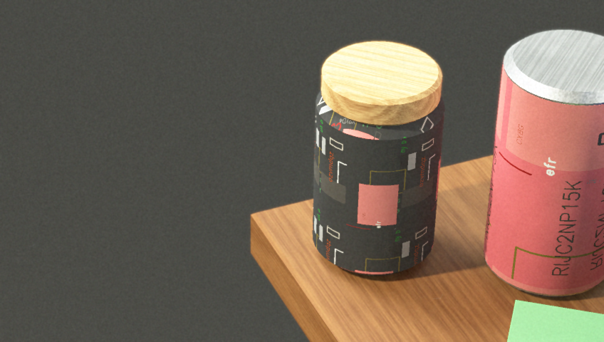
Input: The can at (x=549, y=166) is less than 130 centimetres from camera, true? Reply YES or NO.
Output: YES.
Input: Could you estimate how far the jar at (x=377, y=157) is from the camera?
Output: Around 73.5 centimetres.
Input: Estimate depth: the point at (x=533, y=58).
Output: It's roughly 72.7 centimetres from the lens.
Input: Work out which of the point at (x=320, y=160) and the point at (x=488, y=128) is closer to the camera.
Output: The point at (x=320, y=160) is closest.
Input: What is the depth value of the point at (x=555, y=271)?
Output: It's about 75.7 centimetres away.
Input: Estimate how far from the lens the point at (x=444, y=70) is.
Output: Its depth is about 221.2 centimetres.
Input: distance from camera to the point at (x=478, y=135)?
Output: 207.3 centimetres, roughly.
